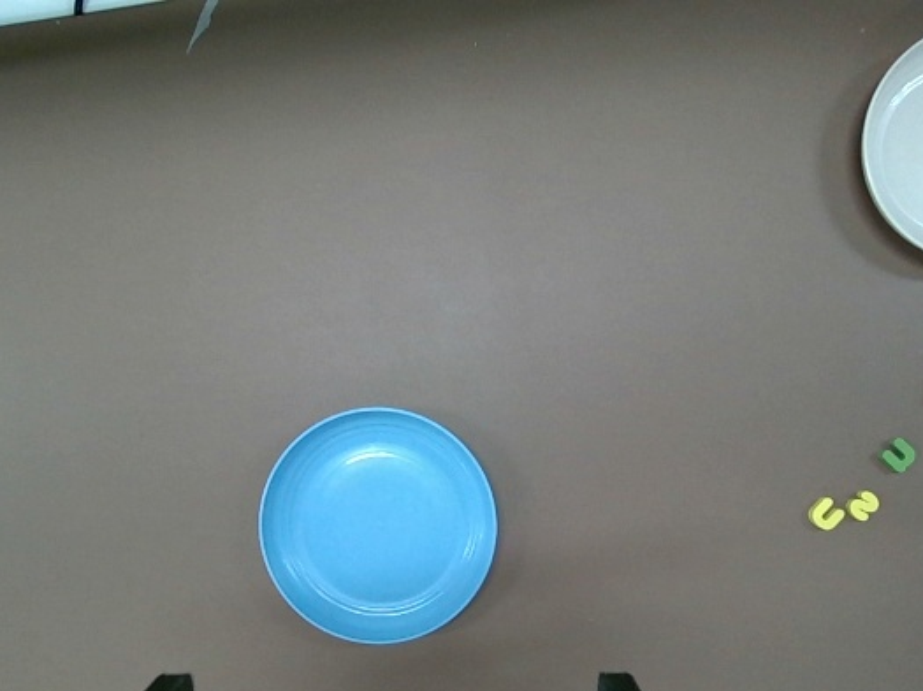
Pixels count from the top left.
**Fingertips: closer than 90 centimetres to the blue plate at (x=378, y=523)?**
Yes.

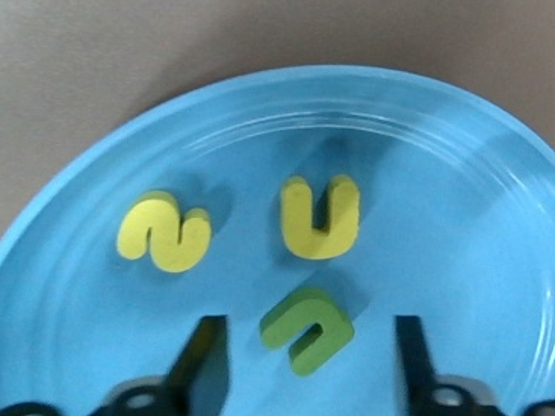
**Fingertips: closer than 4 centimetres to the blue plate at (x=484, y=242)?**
No.

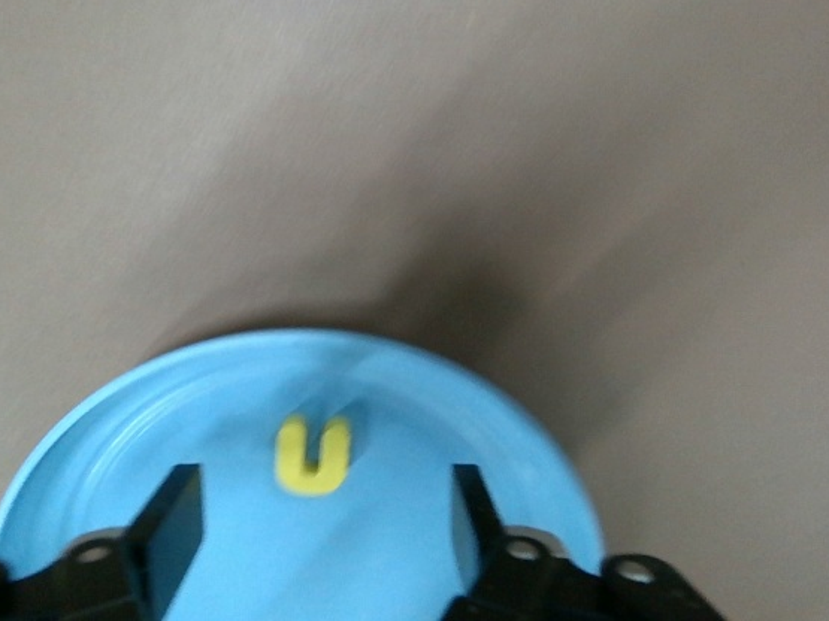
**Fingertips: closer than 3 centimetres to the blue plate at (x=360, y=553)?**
No.

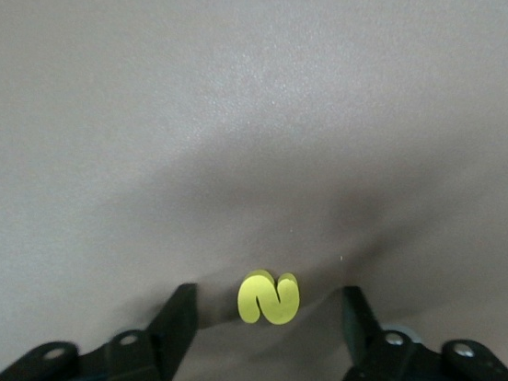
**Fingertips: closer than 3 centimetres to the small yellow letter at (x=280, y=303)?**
Yes.

